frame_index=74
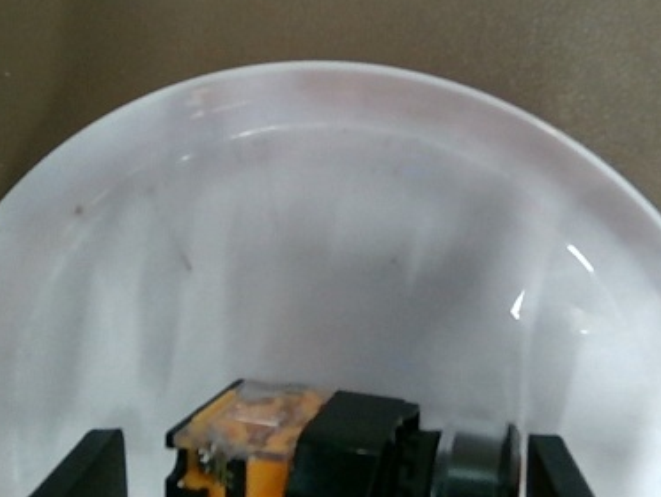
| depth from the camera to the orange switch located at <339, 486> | 12.7 centimeters |
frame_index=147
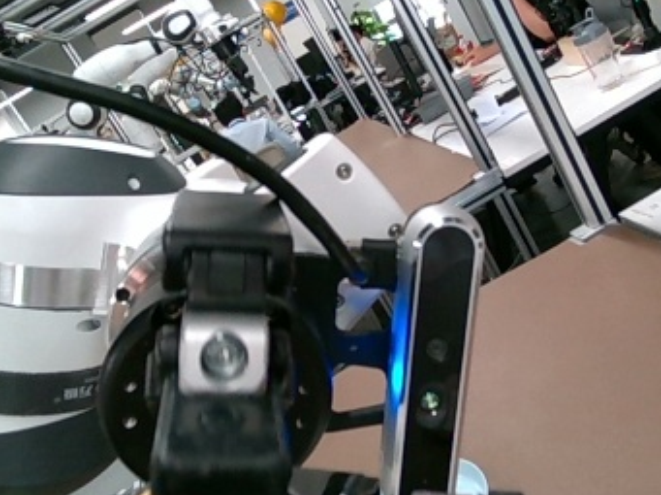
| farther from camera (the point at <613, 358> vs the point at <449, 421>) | the point at <613, 358> |
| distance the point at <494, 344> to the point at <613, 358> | 21.8 centimeters |
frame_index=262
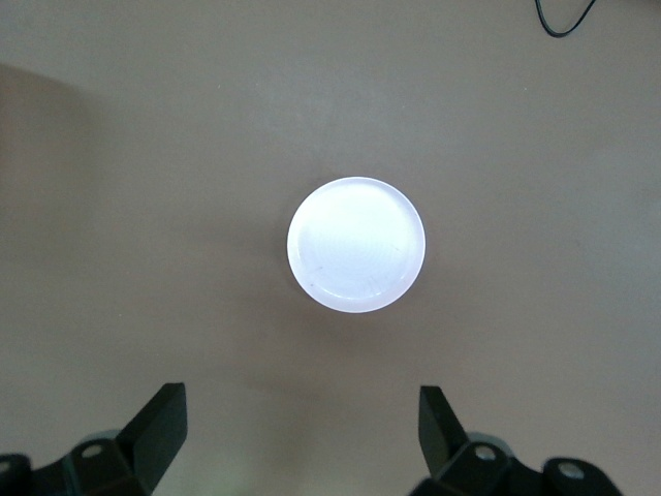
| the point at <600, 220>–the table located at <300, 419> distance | 51.6 centimeters |
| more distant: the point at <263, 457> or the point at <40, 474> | the point at <263, 457> |
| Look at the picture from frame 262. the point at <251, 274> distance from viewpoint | 56.2 centimeters |
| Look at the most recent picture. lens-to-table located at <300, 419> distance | 60.3 centimeters |
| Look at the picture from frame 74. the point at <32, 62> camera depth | 16.3 centimeters |
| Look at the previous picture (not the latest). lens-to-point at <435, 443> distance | 22.6 centimeters |
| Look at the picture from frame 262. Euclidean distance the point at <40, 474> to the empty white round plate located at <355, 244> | 46.2 centimeters |
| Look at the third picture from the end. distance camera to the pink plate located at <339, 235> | 15.3 centimeters |
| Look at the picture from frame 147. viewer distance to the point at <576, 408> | 84.3 centimeters |
